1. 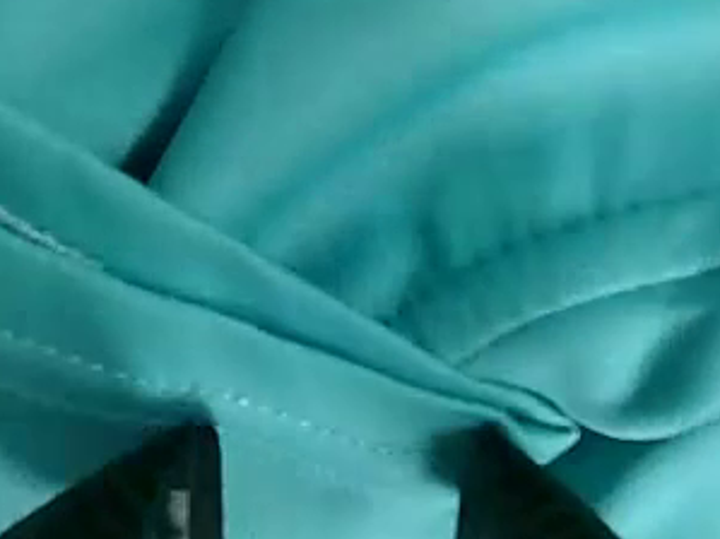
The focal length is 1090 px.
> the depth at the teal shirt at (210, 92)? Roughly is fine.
12 cm
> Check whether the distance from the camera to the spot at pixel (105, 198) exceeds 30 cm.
no
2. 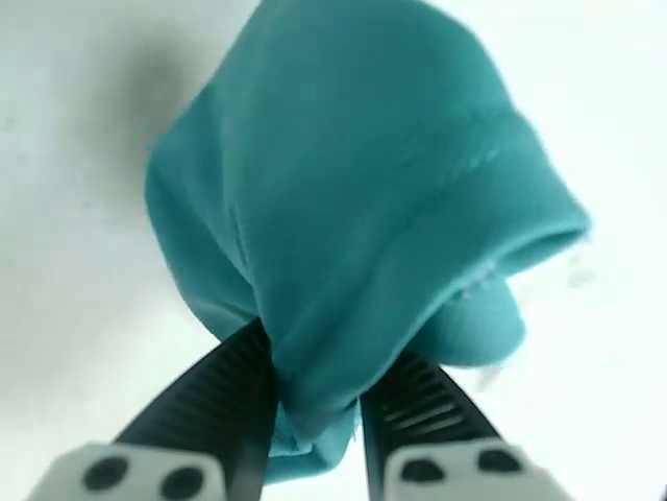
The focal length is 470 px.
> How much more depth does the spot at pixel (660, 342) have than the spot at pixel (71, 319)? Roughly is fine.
12 cm
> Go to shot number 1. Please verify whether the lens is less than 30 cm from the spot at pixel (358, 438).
yes
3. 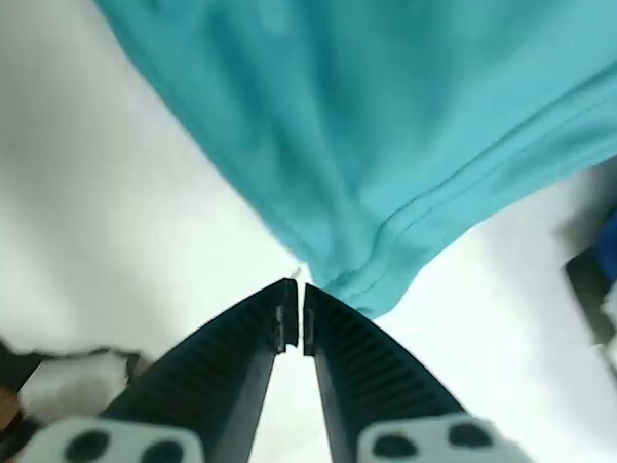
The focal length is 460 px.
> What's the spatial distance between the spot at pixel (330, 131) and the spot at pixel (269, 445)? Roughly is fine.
20 cm
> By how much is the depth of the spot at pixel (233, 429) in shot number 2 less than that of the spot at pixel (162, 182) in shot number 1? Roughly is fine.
3 cm
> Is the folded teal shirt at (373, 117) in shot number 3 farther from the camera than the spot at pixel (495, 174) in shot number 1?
yes
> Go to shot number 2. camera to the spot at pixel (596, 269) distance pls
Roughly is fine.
34 cm
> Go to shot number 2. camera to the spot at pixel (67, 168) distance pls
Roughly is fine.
24 cm
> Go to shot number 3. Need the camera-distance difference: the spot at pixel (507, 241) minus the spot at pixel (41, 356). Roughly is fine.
-8 cm
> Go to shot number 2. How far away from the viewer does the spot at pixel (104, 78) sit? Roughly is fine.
24 cm
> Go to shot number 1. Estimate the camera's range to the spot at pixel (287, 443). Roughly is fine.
13 cm
